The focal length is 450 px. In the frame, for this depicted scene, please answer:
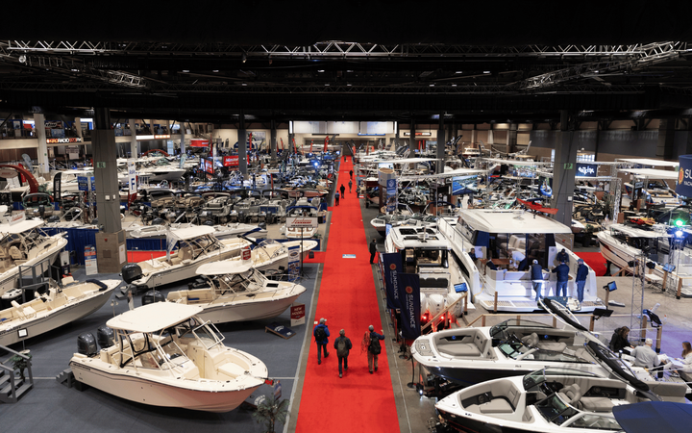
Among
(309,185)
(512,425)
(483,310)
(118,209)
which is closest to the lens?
(512,425)

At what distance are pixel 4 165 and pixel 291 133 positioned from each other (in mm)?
30232

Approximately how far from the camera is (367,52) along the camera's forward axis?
35.7 feet

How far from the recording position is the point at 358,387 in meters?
8.87

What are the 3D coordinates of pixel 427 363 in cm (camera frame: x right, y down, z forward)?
(141, 255, 786)

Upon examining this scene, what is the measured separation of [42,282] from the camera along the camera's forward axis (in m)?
12.1

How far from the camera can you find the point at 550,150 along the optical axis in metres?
46.8

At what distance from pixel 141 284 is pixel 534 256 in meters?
11.2

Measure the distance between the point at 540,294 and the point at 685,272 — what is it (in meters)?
5.62

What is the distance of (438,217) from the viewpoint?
60.9 feet

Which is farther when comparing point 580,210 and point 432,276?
point 580,210

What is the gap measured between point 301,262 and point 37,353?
311 inches

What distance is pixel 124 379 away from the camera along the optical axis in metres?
7.93

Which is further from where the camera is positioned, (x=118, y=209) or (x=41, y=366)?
(x=118, y=209)

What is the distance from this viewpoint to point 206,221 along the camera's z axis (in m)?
21.4

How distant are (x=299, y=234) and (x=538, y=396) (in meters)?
12.8

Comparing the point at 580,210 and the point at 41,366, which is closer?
the point at 41,366

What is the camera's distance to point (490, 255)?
41.3 feet

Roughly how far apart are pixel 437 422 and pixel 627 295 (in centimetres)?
851

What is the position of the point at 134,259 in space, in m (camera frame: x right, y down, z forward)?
(-8.36, 1.69, 17.84)

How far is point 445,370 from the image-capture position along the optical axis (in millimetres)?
7805

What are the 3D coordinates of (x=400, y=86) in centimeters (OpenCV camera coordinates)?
(227, -545, 1891)

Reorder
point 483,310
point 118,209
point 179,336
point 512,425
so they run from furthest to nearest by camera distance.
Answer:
point 118,209, point 483,310, point 179,336, point 512,425
